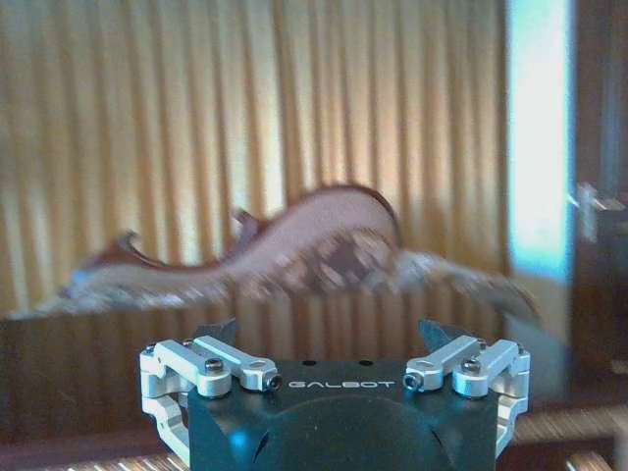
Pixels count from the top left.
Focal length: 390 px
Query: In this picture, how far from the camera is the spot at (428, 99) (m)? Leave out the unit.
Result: 2.56
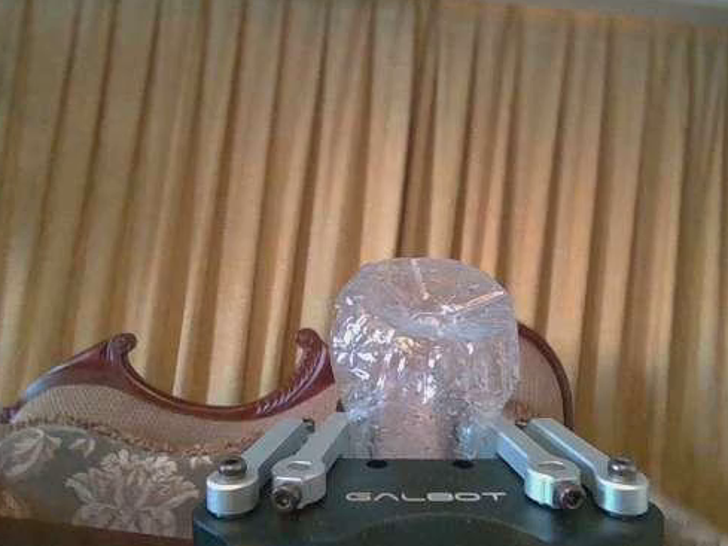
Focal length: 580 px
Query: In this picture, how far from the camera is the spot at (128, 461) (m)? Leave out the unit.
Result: 1.50
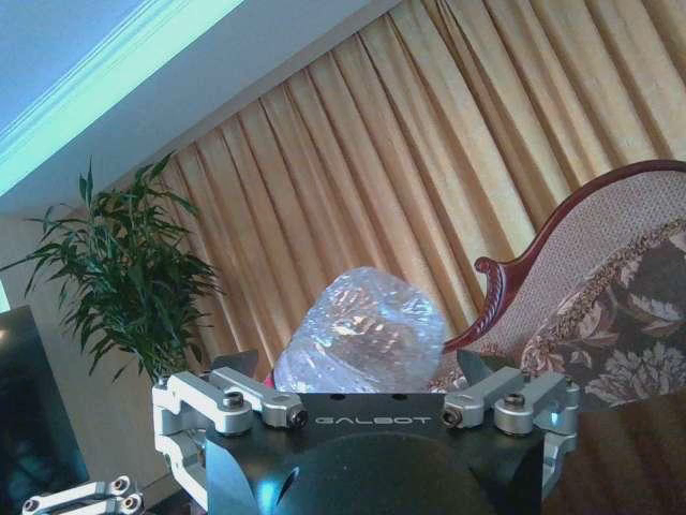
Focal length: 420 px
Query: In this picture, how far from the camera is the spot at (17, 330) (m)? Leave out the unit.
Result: 2.15
